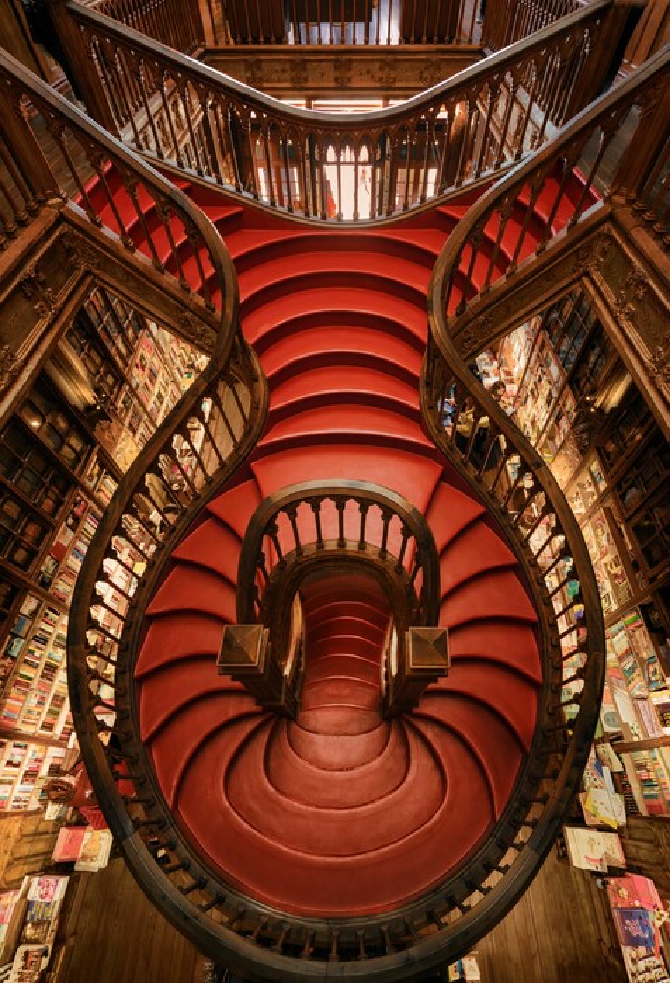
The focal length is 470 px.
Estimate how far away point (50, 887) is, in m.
4.133
